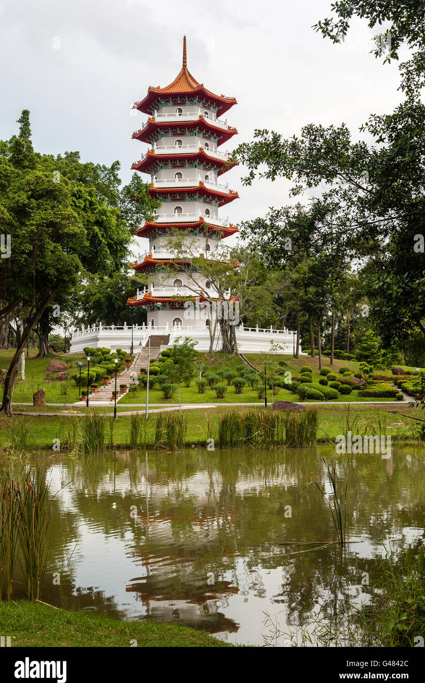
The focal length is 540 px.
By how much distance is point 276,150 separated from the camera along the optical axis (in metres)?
7.67

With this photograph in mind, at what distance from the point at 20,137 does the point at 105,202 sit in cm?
412

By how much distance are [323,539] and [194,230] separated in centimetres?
3525

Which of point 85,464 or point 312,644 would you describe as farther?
point 85,464

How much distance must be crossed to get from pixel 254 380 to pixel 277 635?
2679cm

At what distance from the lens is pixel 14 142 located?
19.5 meters

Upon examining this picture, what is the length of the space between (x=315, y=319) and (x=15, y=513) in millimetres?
36259

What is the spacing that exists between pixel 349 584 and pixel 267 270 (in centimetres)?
461

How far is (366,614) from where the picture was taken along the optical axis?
5.44 m

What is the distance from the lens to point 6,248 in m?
16.6

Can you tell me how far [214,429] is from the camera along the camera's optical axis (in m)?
19.1

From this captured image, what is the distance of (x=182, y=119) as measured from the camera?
1645 inches

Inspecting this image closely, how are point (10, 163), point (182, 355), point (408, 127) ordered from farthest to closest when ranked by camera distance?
point (182, 355), point (10, 163), point (408, 127)

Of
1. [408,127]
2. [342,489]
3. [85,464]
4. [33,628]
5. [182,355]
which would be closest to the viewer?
[33,628]

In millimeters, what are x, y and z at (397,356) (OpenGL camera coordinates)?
(13998, -1139, -40543)

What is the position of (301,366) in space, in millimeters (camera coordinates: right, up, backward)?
(6391, -1825, -38568)

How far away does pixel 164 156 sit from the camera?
4120 cm

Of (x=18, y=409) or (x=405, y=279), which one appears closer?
(x=405, y=279)

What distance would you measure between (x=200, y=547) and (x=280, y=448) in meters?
9.40

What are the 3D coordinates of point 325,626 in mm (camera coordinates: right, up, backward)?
(1106, -2783, -5277)

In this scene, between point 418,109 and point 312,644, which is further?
point 418,109

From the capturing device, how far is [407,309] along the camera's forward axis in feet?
16.9

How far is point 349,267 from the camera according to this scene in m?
7.96
